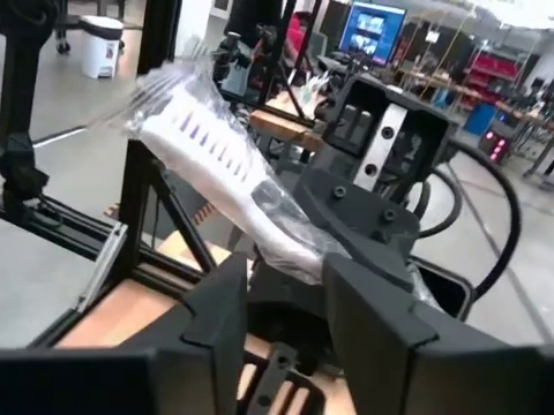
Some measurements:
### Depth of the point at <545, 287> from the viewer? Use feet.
Somewhere near 9.8 ft.

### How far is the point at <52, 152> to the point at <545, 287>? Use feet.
They're about 12.4 ft apart.

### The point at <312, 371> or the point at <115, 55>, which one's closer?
The closer one is the point at <312, 371>.

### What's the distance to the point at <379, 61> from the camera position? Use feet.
9.6 ft, roughly.

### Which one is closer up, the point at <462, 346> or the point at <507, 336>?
The point at <462, 346> is nearer.

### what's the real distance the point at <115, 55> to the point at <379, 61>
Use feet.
I'd say 9.2 ft.

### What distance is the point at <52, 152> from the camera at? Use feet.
It's about 8.1 ft away.

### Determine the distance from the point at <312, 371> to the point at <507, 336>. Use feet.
Looks like 8.7 ft.

